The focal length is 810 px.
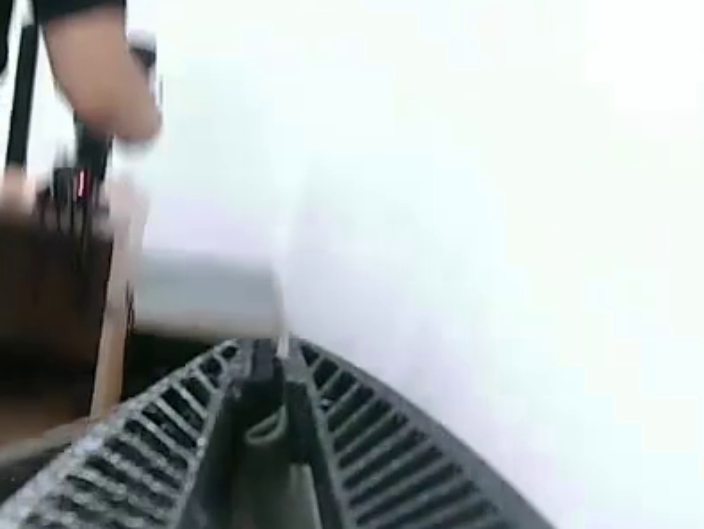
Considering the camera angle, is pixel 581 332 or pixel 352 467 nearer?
pixel 352 467

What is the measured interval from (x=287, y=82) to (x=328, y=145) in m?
0.253

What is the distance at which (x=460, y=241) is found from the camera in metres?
1.061

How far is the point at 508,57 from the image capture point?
0.978m

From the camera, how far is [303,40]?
5.313 feet

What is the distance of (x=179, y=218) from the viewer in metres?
1.766

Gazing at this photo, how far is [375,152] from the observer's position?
1315 millimetres

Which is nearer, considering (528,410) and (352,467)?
(352,467)

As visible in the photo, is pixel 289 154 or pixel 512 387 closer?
pixel 512 387

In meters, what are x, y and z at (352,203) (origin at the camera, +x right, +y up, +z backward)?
(0.000, 0.104, -1.385)

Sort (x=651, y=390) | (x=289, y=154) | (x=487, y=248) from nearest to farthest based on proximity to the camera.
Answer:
(x=651, y=390) < (x=487, y=248) < (x=289, y=154)

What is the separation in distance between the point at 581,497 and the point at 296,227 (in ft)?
3.070

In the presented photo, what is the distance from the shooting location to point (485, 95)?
102.3 cm

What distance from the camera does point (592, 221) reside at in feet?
2.690

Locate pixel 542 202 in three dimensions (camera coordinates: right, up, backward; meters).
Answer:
(0.210, 0.069, -0.900)

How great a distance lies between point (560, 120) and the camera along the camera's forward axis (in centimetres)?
88.0

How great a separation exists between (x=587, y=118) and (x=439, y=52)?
35.8 centimetres

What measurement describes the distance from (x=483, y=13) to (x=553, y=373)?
1.552 feet

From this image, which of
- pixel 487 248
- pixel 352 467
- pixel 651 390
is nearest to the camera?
pixel 352 467

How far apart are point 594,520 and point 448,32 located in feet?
2.156

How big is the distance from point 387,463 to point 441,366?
1.007 metres

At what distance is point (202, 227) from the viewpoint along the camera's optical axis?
178.3cm

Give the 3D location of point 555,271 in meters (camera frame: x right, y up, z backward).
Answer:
(0.216, -0.007, -0.874)
